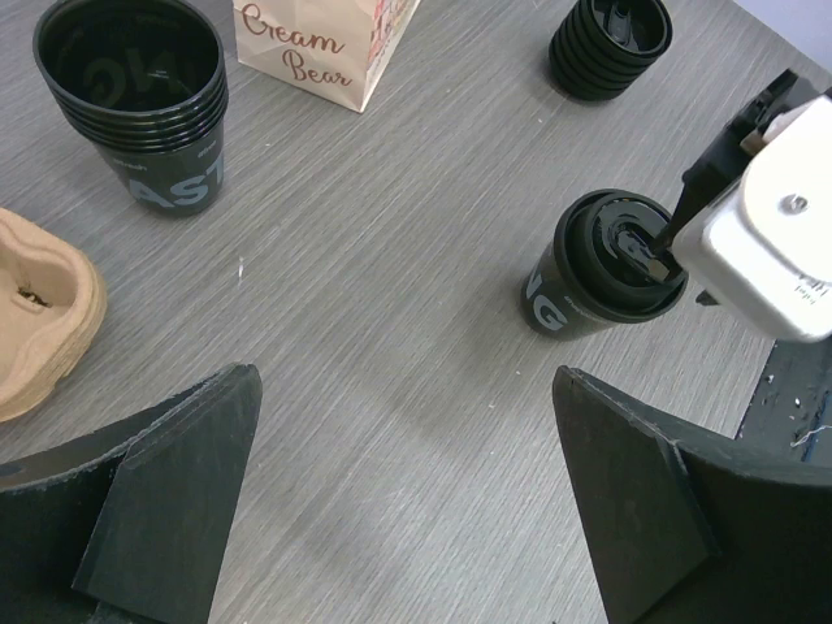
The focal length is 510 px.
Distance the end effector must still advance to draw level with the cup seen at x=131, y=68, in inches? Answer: 9.2 in.
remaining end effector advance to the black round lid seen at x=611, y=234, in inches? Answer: 5.9 in or so.
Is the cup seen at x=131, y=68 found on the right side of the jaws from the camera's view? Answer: no
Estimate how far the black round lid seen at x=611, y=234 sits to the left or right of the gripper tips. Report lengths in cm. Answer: For the black round lid seen at x=611, y=234: 12.2 cm right.
